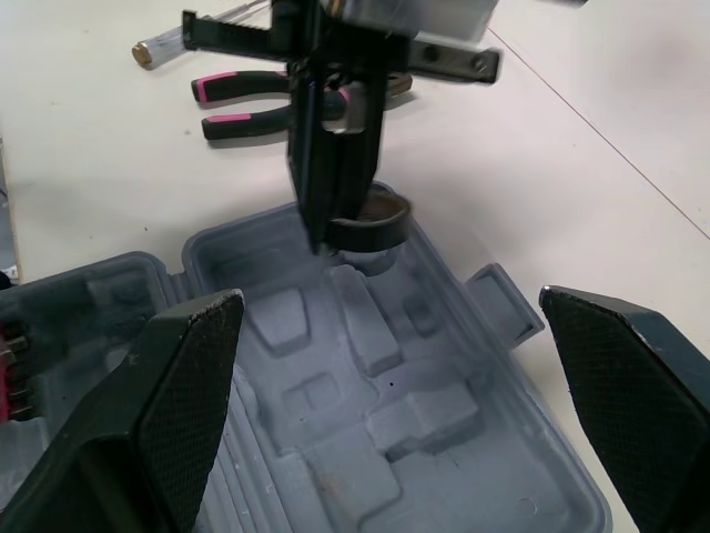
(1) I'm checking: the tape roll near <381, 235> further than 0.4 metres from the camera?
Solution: nope
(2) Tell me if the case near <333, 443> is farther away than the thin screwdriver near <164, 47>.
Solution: nope
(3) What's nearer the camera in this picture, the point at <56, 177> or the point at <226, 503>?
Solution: Of the point at <56, 177> and the point at <226, 503>, the shallower in depth is the point at <226, 503>.
